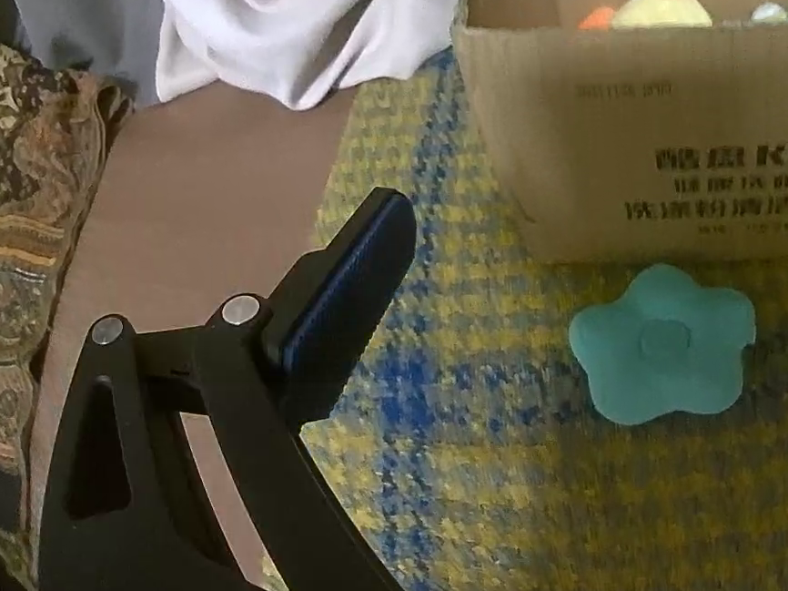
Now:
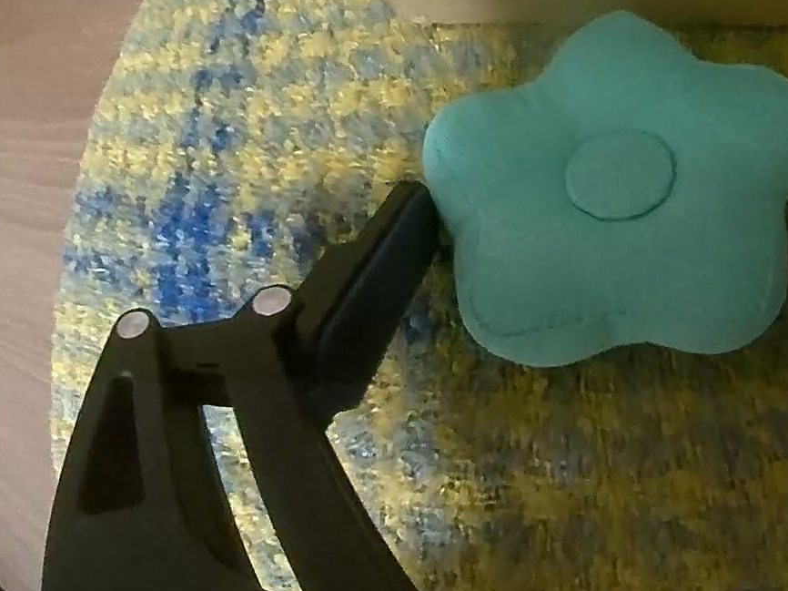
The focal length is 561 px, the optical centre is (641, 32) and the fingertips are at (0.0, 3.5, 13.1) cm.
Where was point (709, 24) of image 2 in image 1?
[706, 262]
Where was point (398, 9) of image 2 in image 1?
[534, 254]
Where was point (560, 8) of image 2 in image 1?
[627, 256]
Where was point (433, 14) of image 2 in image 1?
[557, 258]
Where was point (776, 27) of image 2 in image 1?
[742, 261]
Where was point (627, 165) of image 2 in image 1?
[668, 336]
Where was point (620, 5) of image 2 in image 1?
[661, 257]
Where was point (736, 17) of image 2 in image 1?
[720, 257]
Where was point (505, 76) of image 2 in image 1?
[599, 292]
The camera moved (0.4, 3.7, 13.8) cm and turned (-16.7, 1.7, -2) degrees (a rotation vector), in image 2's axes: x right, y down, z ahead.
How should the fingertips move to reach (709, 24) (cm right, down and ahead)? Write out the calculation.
Same point in image 1: (706, 262)
Lens distortion: too large to triangulate
Depth by eye ~ 14.5 cm
Right of the camera = (x - centre x) * depth / focal length = (709 - 641) * 14.5 / 561 = 1.8 cm
Down from the camera = (y - centre y) * depth / focal length = (24 - 32) * 14.5 / 561 = -0.2 cm
Offset = (right, down, depth) - fingertips = (1.8, -0.2, 14.5) - (0.0, 3.5, 13.1) = (1.8, -3.7, 1.4) cm
Is that point where the fingertips would close? no
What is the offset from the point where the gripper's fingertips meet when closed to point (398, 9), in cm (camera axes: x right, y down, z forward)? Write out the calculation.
Same point in image 1: (534, 254)
Lens distortion: large, but it mostly cancels out here
Corrected for the turn = (534, 254) rotated by (16.7, -1.7, 2) degrees = (520, 77)
Parallax in x = 520 - 398 = 122 px
Pixels from centre = 520 - 641 = -121 px
Depth = (focal length * move right - pixels from centre * move ahead) / parallax = (561 * 0.4 - (-121) * 13.8) / 122 = (224.4 - (-1669.8)) / 122 = 1894.2 / 122 = 15.5 cm
Right of the camera ~ -7.2 cm
Down from the camera ~ -0.7 cm
Offset = (right, down, depth) - fingertips = (-7.2, -0.7, 15.5) - (0.0, 3.5, 13.1) = (-7.2, -4.2, 2.4) cm
Is that point where the fingertips would close? no
